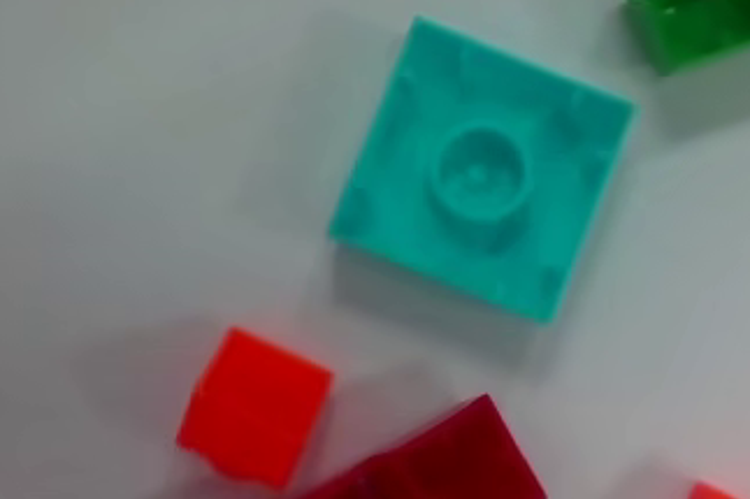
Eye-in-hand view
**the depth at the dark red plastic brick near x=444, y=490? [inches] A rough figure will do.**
That's 7 in.

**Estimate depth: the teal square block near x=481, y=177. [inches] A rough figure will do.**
Somewhere near 7 in.

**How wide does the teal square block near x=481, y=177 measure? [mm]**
Approximately 32 mm.

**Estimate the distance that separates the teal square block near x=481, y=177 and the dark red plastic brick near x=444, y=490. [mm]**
It's about 41 mm.

